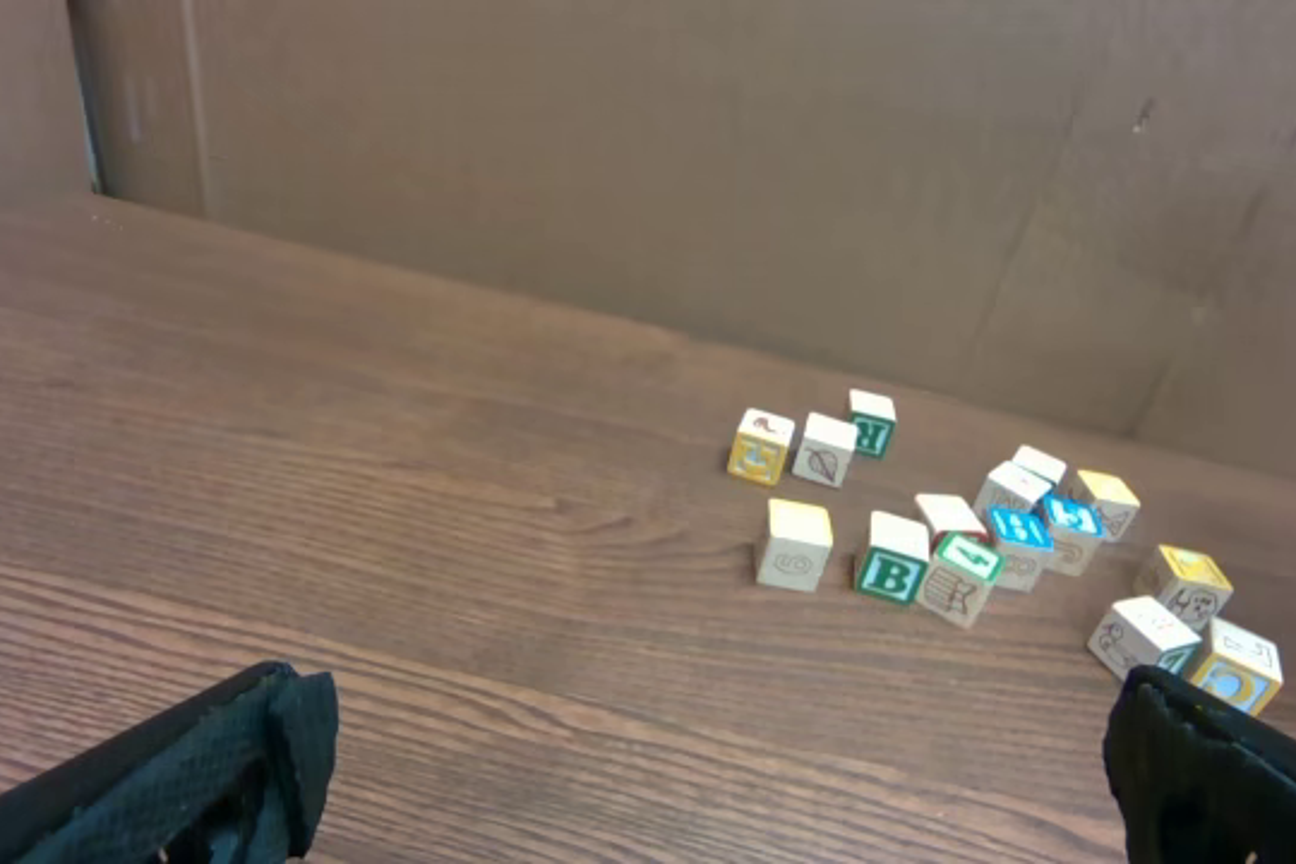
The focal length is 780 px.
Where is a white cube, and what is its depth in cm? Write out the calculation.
Location: (1146, 637)
Edge pixels: (1116, 676), (1168, 610)
Span in the image = sqrt((1168 - 1116)^2 + (676 - 610)^2) = 84 px
Real span ≈ 4.0 cm
Distance = focal length * real span / span in the image = 780 * 4.0 / 84 = 37.1 cm
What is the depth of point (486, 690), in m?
0.296
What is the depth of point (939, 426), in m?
0.577
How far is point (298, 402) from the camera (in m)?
0.432
